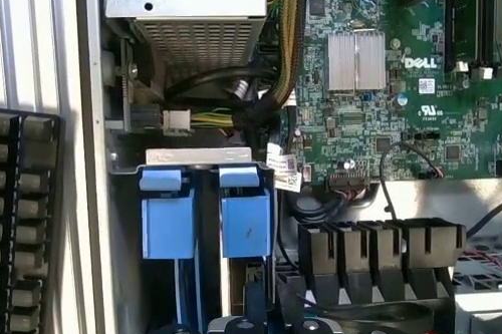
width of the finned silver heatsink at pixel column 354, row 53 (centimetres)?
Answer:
4.3 cm
